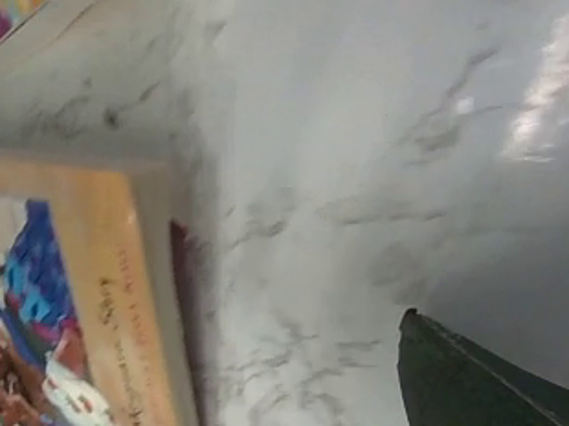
At what distance from the camera does the spot at pixel (474, 239) appear? Reply in plain English. Seen from the camera, the spot at pixel (474, 239) lies at a depth of 143mm.
Give me the range from the camera to the spot at pixel (443, 254). Reply in plain English. The picture puts the spot at pixel (443, 254) at a depth of 148mm.
The spot at pixel (535, 74) is how far from the camera? Reply in plain English. The camera sees the spot at pixel (535, 74) at a depth of 131mm.
